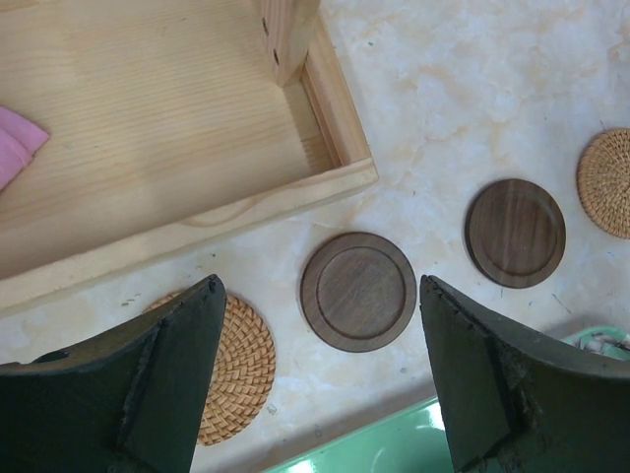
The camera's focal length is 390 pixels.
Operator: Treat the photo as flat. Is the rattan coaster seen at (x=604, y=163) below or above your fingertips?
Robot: In the photo, the rattan coaster seen at (x=604, y=163) is above the fingertips.
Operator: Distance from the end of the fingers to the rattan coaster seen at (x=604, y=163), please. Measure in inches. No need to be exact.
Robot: 13 in in a straight line.
